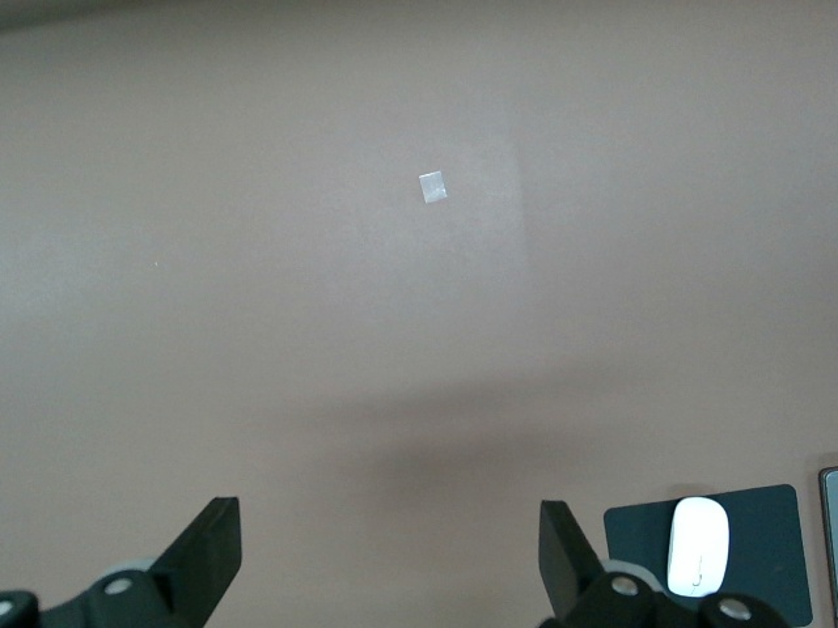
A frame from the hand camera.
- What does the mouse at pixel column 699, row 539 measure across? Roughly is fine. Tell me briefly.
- Just about 6 centimetres.
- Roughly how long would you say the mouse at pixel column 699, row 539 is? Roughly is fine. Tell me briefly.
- I'd say 11 centimetres.
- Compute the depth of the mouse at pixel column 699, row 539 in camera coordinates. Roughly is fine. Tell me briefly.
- It's 53 centimetres away.
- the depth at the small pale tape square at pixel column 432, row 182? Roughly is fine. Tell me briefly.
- The camera is 54 centimetres from the small pale tape square at pixel column 432, row 182.
